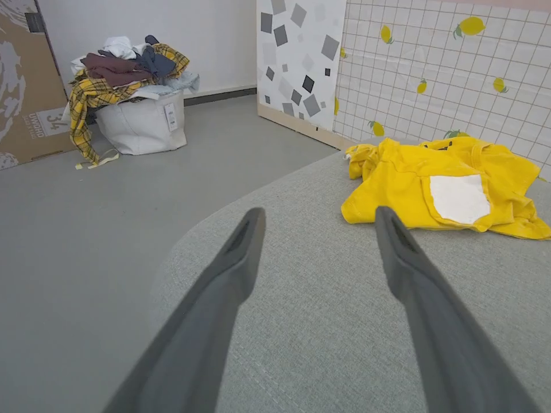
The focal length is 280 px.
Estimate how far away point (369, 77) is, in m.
1.09
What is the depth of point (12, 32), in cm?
87.5
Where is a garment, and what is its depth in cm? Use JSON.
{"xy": [454, 188], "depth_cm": 31.2}
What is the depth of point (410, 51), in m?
0.96
